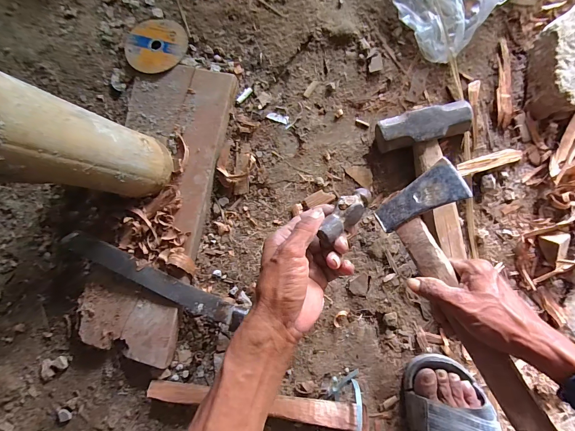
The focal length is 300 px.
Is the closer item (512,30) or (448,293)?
(448,293)

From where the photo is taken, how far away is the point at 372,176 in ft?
1.407

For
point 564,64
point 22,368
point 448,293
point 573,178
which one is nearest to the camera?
point 448,293

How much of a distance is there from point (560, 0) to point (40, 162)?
67.5 centimetres

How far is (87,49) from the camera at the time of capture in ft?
1.535

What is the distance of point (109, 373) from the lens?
0.456 meters

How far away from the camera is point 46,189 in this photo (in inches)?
18.97

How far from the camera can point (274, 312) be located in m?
0.265

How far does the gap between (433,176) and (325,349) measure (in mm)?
277

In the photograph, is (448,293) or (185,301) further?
(185,301)

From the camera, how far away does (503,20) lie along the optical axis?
1.412ft

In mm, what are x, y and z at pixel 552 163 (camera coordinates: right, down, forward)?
(363, -71, 397)

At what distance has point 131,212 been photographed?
417mm

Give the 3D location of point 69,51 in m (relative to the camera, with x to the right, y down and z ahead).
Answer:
(-0.337, -0.253, 0.469)

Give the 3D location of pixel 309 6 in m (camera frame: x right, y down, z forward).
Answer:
(0.034, -0.313, 0.445)

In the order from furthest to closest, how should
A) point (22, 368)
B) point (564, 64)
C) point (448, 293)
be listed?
point (22, 368) > point (564, 64) > point (448, 293)

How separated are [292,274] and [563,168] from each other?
42.0cm

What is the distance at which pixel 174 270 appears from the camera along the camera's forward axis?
0.413 metres

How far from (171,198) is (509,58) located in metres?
0.521

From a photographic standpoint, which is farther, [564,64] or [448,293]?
[564,64]

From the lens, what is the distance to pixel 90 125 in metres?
0.300

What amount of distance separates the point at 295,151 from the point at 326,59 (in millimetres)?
145

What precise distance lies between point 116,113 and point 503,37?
0.589m
